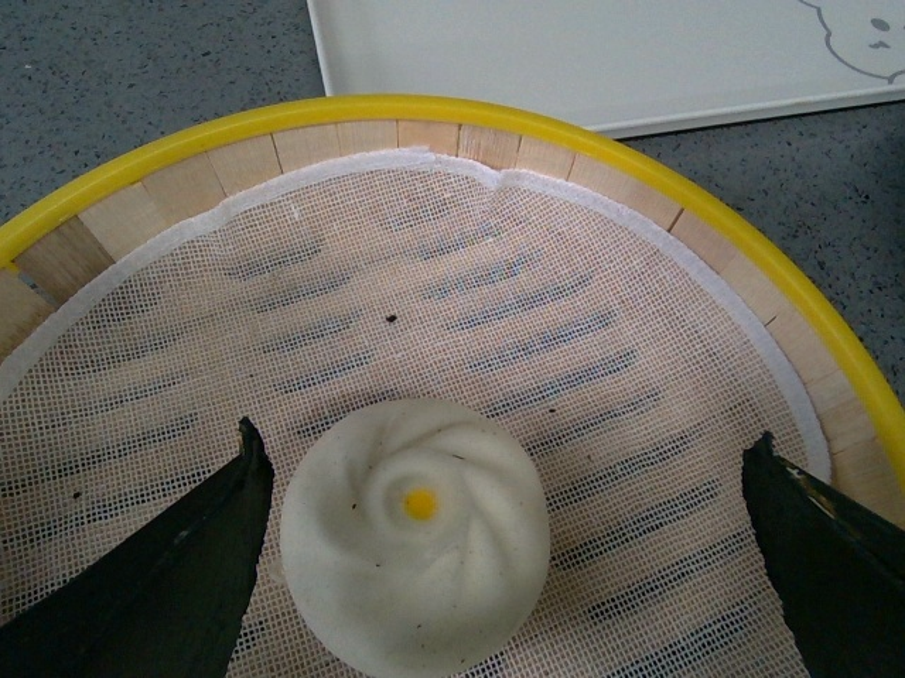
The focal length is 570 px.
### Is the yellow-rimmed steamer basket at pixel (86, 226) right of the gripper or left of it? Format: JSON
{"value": "left"}

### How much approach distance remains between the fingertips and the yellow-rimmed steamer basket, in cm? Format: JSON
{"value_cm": 5.6}

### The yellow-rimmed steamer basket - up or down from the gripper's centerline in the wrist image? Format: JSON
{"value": "up"}

